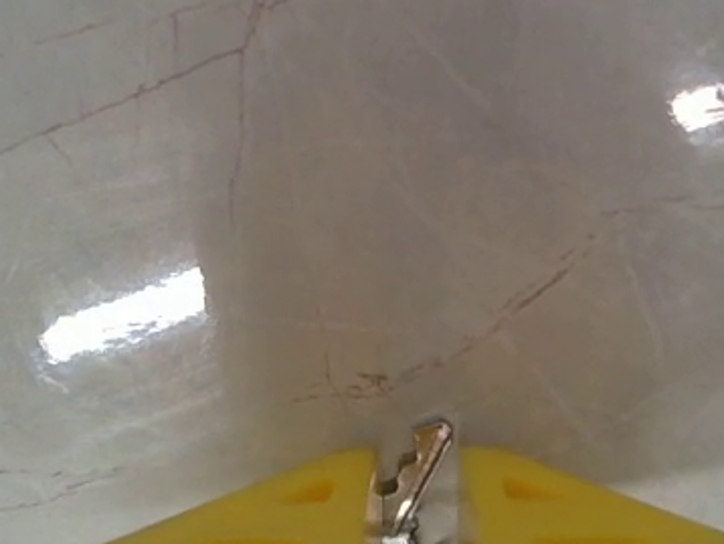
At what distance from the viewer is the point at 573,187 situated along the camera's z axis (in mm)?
76

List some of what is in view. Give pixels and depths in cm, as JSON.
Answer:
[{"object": "small metal key", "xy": [417, 472], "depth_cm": 9.6}]

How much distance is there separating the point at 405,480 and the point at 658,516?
32mm

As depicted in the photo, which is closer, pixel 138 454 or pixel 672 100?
pixel 672 100

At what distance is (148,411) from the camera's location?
0.093 metres

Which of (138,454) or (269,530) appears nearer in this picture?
(269,530)

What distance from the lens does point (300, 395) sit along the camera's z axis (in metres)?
0.091

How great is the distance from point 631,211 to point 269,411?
1.79 inches

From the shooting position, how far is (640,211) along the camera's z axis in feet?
0.252

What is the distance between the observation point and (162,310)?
86 mm

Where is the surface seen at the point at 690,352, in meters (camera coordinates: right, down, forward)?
(0.036, 0.009, 0.086)

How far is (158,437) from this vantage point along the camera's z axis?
0.312 feet

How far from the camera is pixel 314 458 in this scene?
0.096 meters

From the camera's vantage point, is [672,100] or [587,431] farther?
[587,431]

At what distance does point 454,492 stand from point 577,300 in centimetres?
3.0

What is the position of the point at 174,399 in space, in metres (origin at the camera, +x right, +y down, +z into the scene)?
(-0.021, 0.014, 0.092)

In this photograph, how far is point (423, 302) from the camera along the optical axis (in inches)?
3.29

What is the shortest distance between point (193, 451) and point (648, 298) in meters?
0.054
